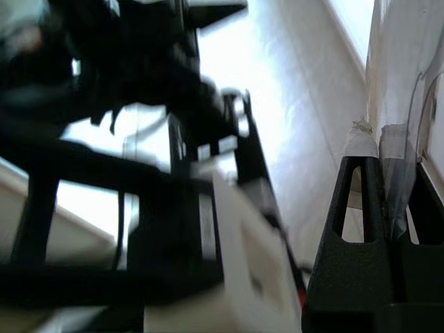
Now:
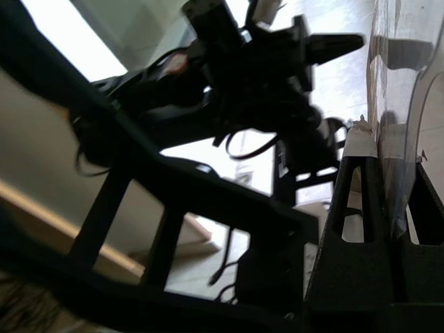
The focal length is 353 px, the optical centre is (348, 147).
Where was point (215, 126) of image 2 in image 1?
[91, 103]
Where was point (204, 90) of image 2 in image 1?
[72, 65]
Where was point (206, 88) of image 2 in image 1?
[73, 63]
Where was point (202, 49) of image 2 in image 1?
[59, 18]
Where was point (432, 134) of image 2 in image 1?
[339, 104]
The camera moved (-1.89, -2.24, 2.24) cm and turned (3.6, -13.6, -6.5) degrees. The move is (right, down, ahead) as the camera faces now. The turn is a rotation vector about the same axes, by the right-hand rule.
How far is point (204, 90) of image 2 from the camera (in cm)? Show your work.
Match in image 1: (72, 65)
Lens distortion: too large to triangulate
Estimated depth ≈ 46.4 cm
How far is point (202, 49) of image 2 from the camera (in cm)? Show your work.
Match in image 1: (59, 18)
Lens distortion: too large to triangulate
Estimated depth ≈ 41.3 cm
